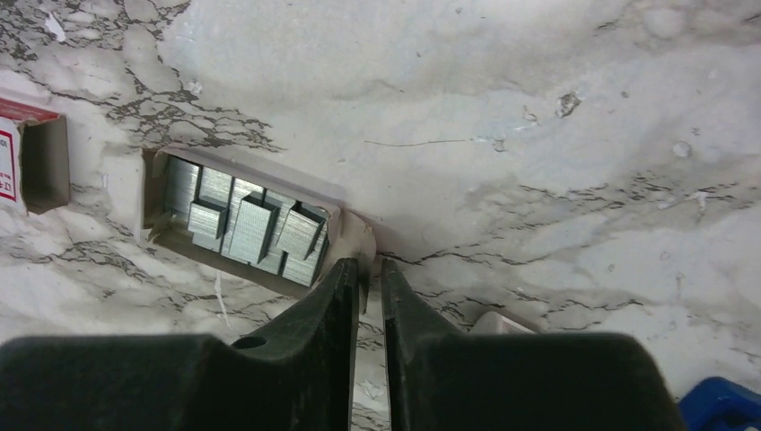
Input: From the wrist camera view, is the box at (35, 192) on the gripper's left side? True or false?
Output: true
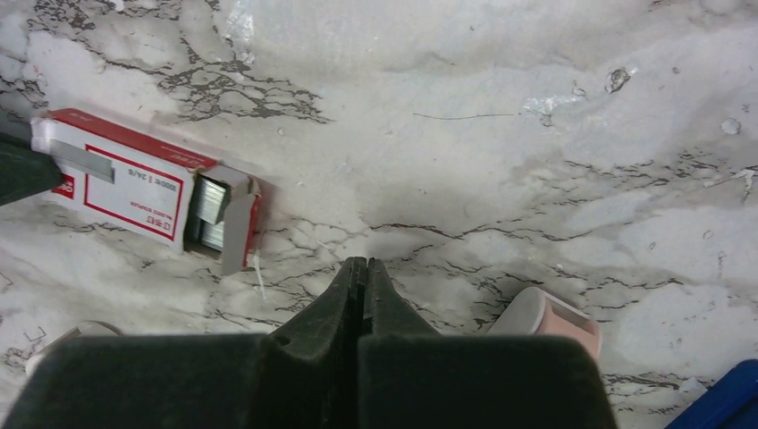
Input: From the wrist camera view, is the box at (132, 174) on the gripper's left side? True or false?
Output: true
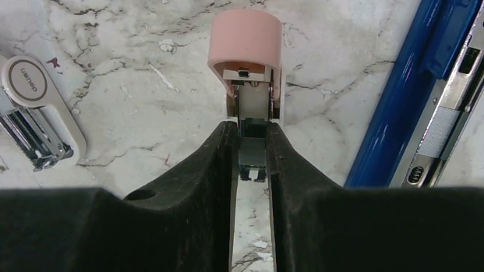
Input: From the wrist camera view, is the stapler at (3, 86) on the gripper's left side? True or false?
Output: true
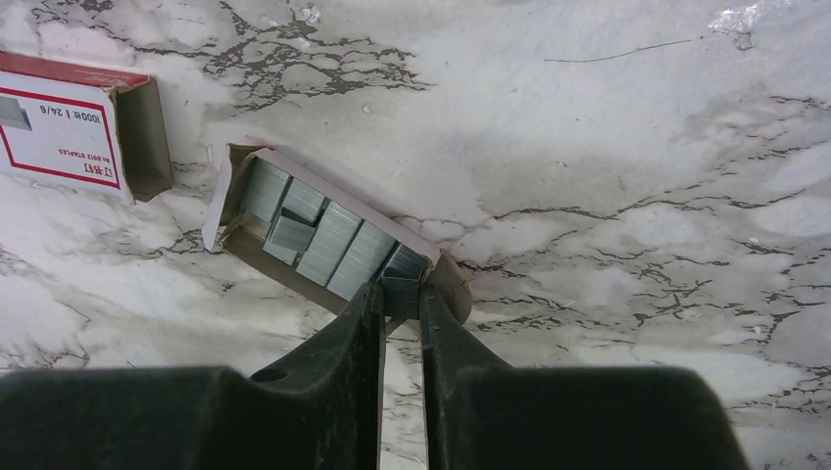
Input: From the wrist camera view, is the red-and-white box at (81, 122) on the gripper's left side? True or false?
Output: true
